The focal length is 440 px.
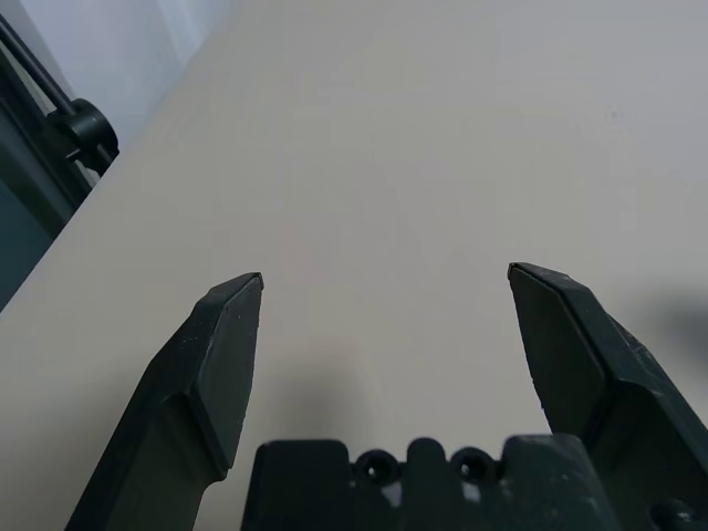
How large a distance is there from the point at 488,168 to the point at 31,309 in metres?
0.315

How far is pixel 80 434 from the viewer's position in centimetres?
19.9

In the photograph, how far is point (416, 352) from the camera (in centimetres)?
21.6

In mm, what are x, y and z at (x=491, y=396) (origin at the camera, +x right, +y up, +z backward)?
(62, -58, -197)

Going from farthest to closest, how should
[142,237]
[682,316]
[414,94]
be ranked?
[414,94]
[142,237]
[682,316]

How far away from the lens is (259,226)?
296 millimetres

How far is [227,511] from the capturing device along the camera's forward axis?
0.561ft

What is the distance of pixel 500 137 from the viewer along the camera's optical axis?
1.153ft

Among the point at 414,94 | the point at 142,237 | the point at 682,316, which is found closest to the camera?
the point at 682,316

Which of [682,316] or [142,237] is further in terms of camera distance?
[142,237]

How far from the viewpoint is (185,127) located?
0.410 m

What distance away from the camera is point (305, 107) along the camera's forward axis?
1.369ft

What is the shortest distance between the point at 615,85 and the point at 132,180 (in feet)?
1.434

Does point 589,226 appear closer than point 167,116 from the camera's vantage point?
Yes

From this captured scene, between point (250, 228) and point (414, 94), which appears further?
point (414, 94)

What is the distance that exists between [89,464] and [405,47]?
0.502m

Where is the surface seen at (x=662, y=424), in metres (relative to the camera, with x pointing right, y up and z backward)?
(0.049, -0.025, -0.068)

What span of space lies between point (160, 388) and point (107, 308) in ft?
0.684

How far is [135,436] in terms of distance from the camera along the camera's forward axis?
0.069 m

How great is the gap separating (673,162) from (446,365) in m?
0.245

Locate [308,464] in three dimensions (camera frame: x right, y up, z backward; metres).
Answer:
(-0.006, -0.027, -0.060)

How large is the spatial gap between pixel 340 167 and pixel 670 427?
298mm

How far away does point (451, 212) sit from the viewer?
0.290m
